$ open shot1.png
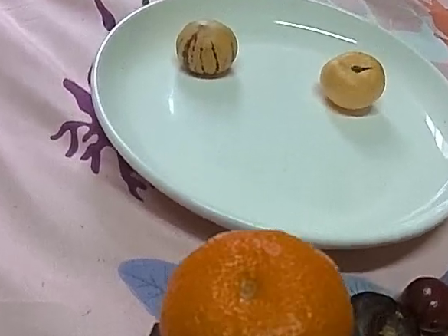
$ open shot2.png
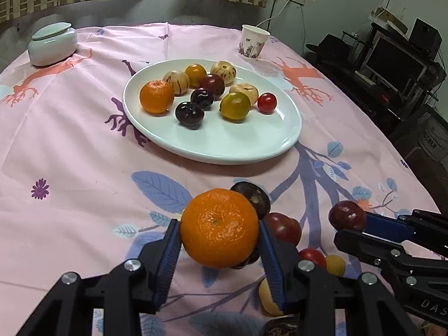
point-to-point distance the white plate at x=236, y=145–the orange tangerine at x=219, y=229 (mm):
178
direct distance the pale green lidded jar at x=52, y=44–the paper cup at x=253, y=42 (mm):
484
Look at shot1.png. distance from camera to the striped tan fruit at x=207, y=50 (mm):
301
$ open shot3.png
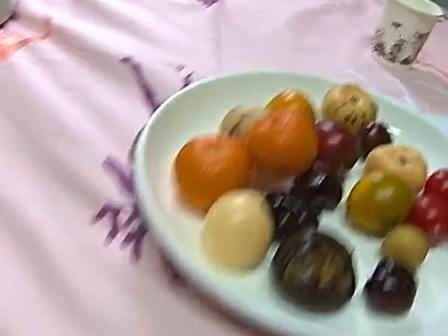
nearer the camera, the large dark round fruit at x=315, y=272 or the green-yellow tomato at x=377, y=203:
large dark round fruit
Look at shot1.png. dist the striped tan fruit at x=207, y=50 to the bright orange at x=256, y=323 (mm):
246
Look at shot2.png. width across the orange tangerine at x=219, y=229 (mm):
42
